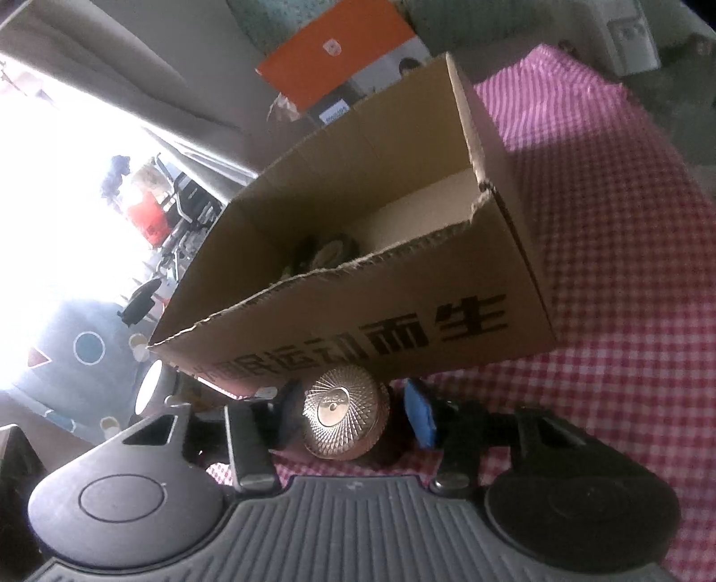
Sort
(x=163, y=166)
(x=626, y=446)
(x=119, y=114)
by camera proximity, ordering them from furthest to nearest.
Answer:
(x=163, y=166), (x=119, y=114), (x=626, y=446)

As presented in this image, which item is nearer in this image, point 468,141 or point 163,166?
point 468,141

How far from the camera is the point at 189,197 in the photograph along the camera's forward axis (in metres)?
1.477

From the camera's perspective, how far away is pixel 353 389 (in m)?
0.147

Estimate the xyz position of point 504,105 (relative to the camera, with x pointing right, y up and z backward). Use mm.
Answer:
(170, 229, -305)

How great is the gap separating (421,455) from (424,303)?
0.078m

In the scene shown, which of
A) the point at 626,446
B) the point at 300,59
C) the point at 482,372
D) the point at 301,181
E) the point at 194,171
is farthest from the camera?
the point at 194,171

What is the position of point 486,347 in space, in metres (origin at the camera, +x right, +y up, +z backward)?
(0.066, -0.021, -0.158)

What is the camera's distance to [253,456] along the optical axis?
66mm

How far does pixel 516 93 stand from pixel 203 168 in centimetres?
124.3

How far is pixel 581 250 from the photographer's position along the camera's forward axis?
170 millimetres

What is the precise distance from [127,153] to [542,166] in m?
2.226

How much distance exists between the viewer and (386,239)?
0.306 metres

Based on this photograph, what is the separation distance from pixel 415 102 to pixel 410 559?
0.296 metres

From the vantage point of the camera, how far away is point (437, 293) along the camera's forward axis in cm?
12.7

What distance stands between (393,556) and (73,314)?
7.362 ft

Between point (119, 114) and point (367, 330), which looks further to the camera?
point (119, 114)

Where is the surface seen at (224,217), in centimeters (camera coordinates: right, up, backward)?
(-15.4, 10.3, -36.3)

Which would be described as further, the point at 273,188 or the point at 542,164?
the point at 273,188

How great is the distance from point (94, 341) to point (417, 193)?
2.103m

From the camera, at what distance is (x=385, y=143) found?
28.1 cm

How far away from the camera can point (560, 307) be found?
163 mm

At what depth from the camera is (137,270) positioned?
1.885 metres
